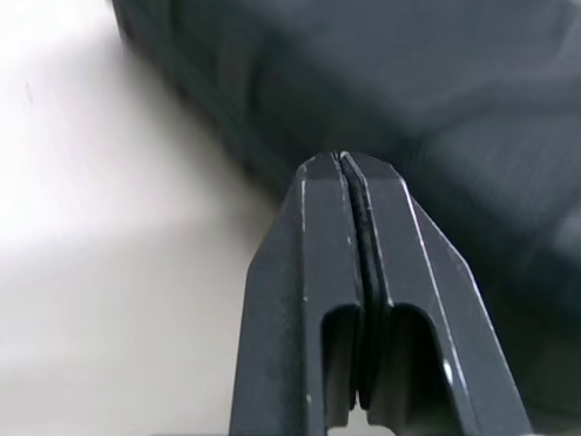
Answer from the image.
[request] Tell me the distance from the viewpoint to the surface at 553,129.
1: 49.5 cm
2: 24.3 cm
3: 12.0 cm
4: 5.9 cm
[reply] 3
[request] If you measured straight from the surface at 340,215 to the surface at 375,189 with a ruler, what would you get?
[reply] 0.8 cm
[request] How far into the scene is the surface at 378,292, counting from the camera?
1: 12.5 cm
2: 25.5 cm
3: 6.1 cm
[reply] 3
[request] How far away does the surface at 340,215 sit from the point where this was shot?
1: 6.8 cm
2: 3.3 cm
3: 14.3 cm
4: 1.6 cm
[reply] 1
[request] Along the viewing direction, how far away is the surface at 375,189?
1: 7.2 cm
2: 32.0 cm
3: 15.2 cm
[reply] 1
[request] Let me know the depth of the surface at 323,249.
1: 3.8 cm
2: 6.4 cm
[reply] 2
